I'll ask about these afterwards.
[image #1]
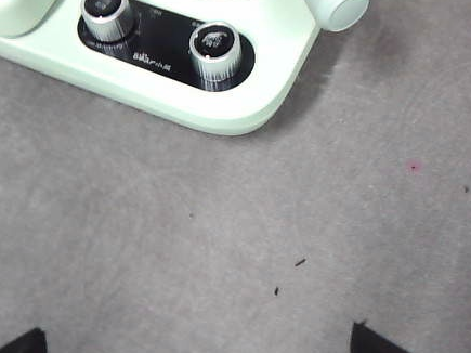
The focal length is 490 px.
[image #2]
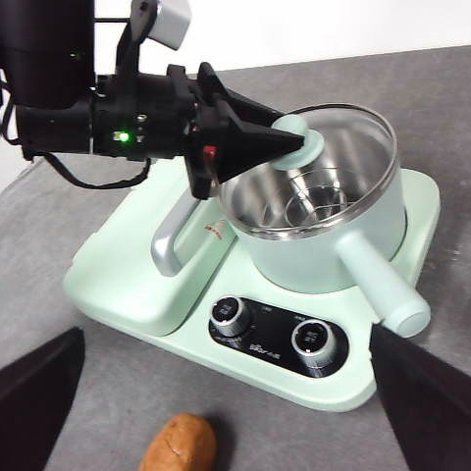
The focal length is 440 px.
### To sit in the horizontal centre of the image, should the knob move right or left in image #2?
left

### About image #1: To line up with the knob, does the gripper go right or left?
left

